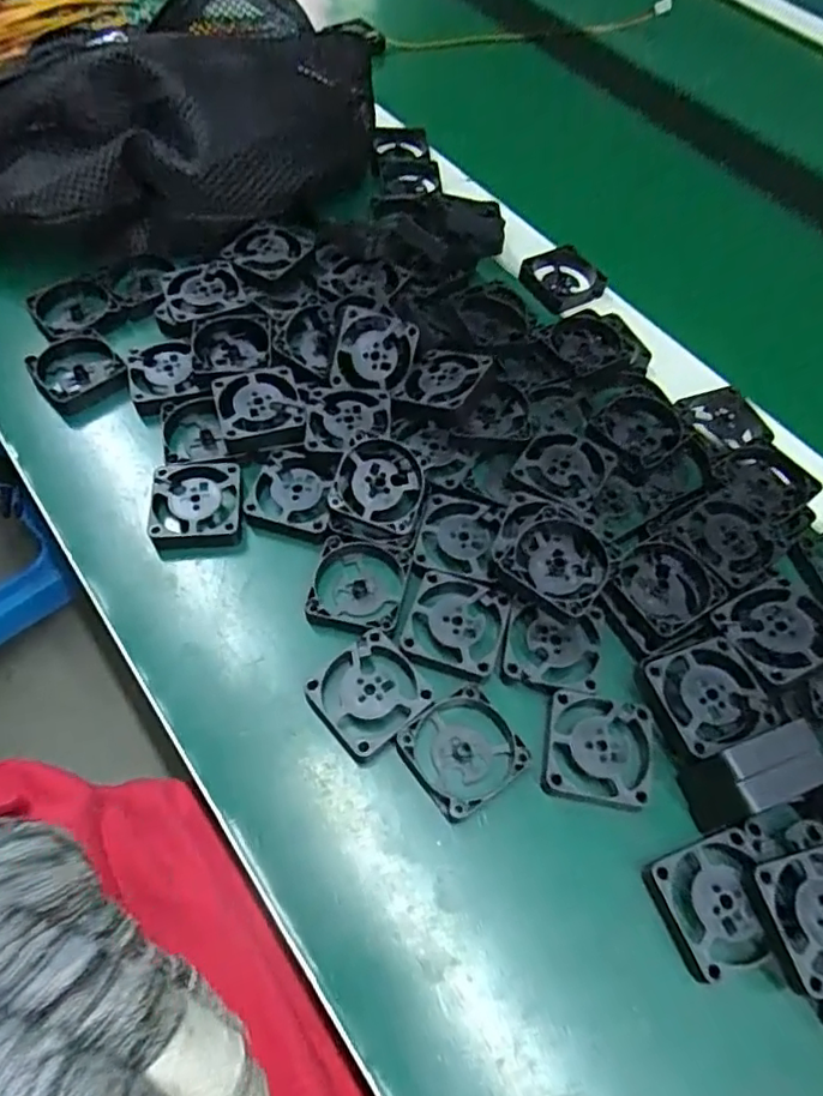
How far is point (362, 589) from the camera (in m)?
0.30
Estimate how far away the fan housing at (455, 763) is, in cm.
26.8
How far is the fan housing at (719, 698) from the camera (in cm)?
27.1
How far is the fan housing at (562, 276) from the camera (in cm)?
41.8
